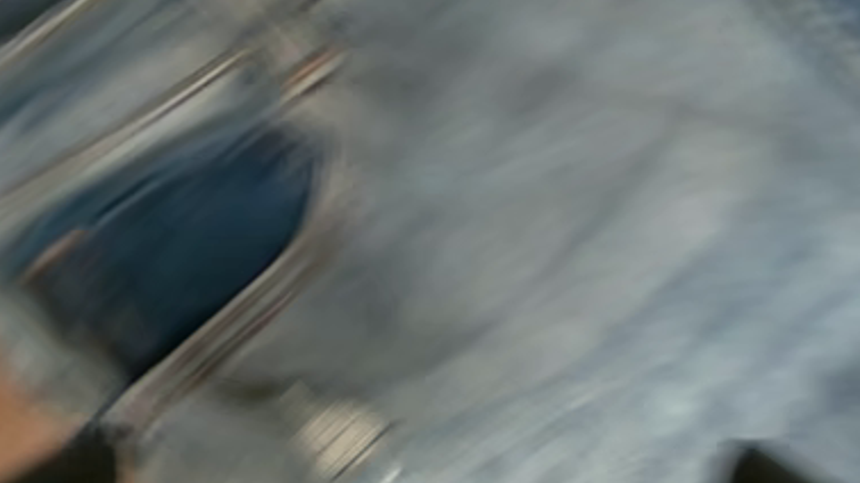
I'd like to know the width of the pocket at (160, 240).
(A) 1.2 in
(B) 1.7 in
(B) 1.7 in
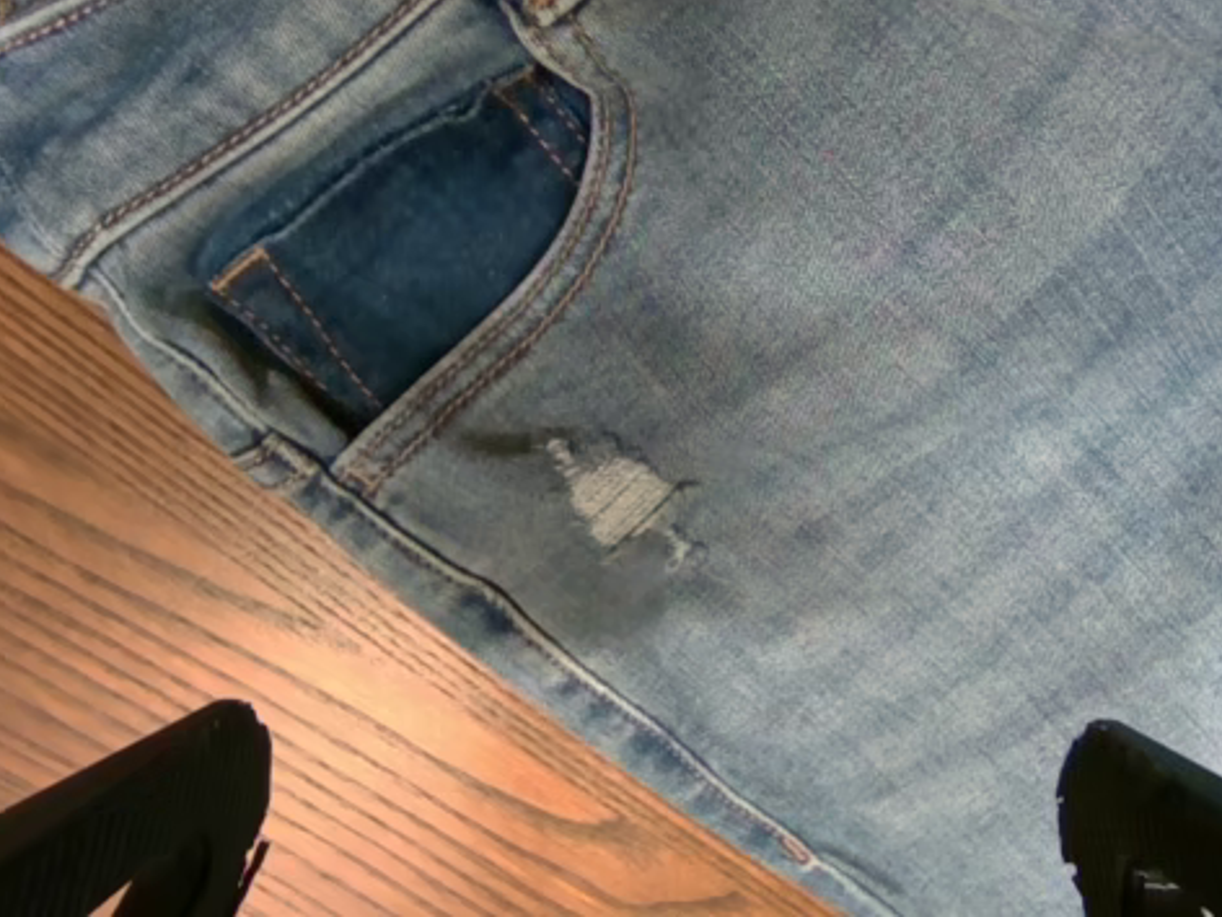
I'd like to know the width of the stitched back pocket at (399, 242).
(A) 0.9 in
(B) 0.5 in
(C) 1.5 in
(C) 1.5 in
